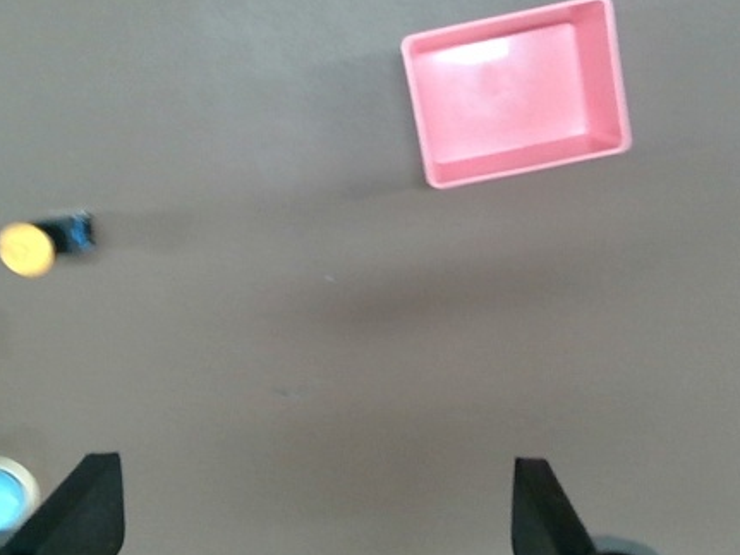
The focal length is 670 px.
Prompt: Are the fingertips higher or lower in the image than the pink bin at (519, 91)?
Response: Lower.

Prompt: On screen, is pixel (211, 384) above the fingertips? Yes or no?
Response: Yes.

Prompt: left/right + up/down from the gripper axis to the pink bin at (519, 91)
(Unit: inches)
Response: right: 5.3, up: 5.1

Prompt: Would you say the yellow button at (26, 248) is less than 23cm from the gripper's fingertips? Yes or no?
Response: No.

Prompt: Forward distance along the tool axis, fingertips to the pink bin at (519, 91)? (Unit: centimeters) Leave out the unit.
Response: 38.1

